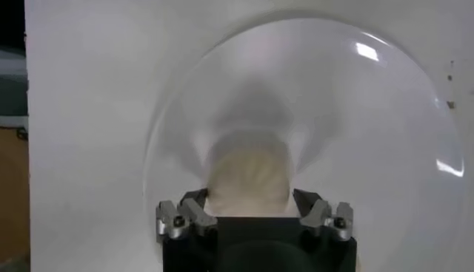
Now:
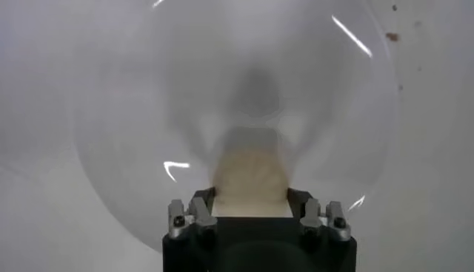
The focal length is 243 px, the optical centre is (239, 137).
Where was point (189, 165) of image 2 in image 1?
hidden
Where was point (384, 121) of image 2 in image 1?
[451, 189]
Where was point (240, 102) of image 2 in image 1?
[306, 171]
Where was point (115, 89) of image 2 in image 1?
[186, 160]
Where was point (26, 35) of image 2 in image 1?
[102, 109]
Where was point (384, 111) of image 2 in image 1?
[451, 179]
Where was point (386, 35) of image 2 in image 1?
[445, 102]
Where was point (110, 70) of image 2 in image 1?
[183, 143]
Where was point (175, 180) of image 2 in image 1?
hidden
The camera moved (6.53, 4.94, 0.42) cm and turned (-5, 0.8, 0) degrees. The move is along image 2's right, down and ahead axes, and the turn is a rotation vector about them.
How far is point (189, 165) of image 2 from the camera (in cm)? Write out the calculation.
Match in image 1: hidden, so can't triangulate
Depth ≈ 25.4 cm
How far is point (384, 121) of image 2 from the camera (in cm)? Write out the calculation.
Match in image 1: (451, 189)
Lens distortion: small
With the camera's turn undone = (451, 189) rotated by (5, -0.8, 0) degrees = (442, 167)
Shift in x = 442 - 384 = 58 px
Pixels from centre = 442 - 239 = 203 px
Depth = (focal length × move right - pixels from centre × move ahead) / shift = (243 × 6.53 - 203 × 0.42) / 58 = (1586.79 - 85.26) / 58 = 1501.53 / 58 = 25.9 cm
